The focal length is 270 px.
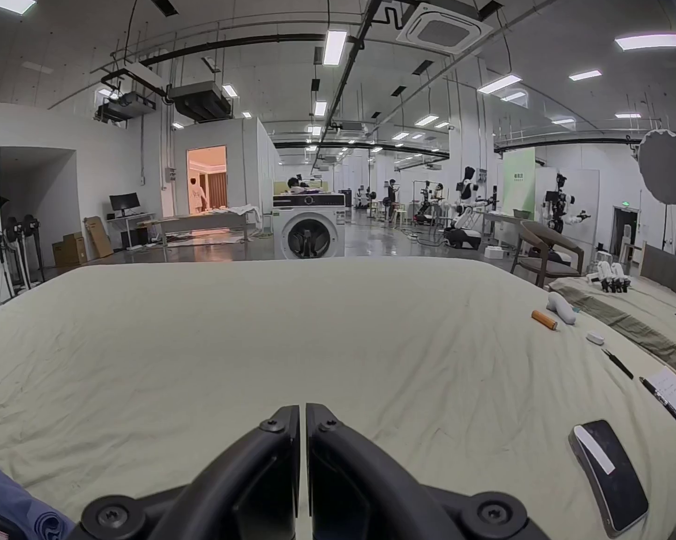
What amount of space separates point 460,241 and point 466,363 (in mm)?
4853

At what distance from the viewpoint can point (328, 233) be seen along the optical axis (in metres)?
2.221

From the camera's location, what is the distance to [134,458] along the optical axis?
17.3 cm

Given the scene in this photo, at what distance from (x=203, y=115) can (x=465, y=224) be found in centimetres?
651.9

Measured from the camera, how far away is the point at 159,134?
5102 millimetres

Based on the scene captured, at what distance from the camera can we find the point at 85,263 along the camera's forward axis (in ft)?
11.717

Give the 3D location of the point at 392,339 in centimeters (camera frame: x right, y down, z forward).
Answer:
(9.8, 12.1, 45.6)

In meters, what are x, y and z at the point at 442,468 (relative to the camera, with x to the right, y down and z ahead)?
(0.112, 0.194, 0.204)

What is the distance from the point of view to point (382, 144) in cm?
779.2

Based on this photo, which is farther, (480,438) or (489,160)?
(489,160)

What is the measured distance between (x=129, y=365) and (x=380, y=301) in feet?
1.776

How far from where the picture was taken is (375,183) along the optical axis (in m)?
7.907

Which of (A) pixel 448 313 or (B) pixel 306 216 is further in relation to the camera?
(B) pixel 306 216

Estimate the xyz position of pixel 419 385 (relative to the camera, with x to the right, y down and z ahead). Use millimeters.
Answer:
(116, 157, 336)

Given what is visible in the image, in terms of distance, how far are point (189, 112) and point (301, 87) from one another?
444.0 cm

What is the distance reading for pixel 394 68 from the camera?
22.588 ft

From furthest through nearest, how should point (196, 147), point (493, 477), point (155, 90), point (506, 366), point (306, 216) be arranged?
point (196, 147) > point (155, 90) > point (306, 216) > point (506, 366) > point (493, 477)

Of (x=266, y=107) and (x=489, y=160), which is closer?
(x=489, y=160)

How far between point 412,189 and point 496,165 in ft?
8.894

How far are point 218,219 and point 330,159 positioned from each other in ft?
21.692

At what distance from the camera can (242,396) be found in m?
0.298

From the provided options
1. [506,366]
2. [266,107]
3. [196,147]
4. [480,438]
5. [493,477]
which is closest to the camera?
[493,477]

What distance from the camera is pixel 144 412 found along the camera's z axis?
238 millimetres
